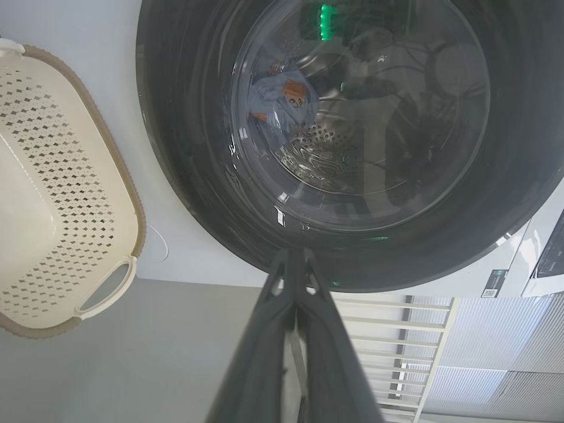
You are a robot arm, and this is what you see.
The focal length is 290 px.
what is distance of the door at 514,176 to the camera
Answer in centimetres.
27.5 cm
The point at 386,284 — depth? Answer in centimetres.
38.7 cm
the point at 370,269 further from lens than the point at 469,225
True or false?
True
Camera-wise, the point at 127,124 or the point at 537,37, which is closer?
The point at 537,37
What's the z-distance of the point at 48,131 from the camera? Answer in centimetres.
37.5 cm
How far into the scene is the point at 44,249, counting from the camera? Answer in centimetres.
42.3 cm
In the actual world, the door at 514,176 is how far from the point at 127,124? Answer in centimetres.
45.7 cm
